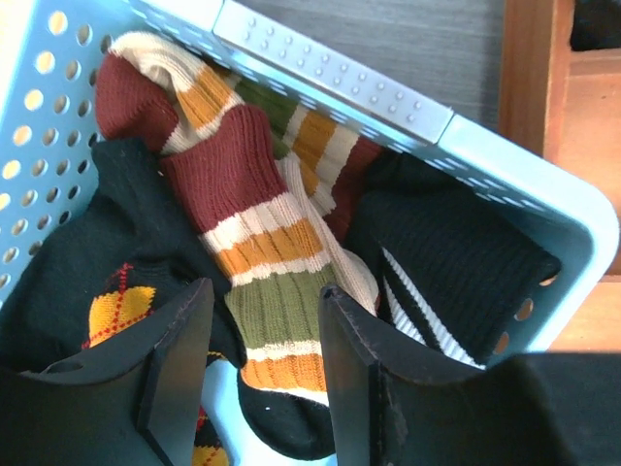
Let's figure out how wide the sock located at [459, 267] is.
Close to 69 mm.
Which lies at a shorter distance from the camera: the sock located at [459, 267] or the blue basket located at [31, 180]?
The sock, by the look of it.
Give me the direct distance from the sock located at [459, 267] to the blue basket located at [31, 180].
The distance is about 175 mm.
